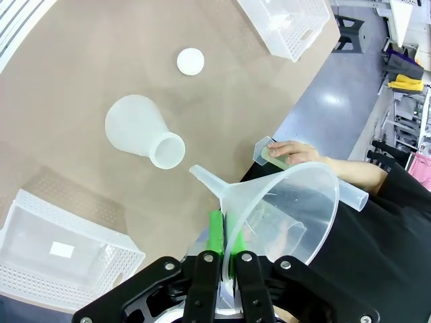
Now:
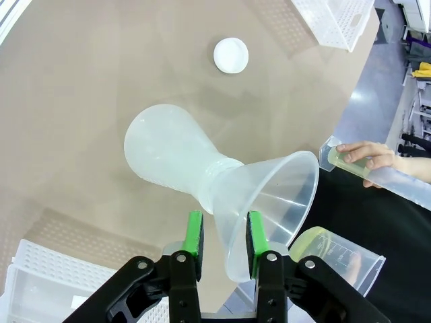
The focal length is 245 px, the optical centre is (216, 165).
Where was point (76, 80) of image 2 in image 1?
[75, 73]
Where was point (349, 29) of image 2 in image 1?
[299, 42]
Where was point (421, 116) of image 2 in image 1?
[394, 126]
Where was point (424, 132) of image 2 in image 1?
[397, 142]
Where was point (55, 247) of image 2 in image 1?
[45, 198]
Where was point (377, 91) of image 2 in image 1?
[350, 97]
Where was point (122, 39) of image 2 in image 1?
[110, 45]
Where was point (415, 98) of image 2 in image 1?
[389, 108]
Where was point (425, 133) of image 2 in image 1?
[397, 143]
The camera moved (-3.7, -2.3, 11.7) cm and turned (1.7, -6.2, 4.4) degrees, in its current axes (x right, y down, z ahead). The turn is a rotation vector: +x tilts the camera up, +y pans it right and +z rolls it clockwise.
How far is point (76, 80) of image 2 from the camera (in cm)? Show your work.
In image 1: (75, 73)
Lens distortion: too large to triangulate
Depth ≈ 24.5 cm
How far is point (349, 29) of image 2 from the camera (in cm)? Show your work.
In image 1: (299, 42)
Lens distortion: too large to triangulate
Depth ≈ 38.9 cm
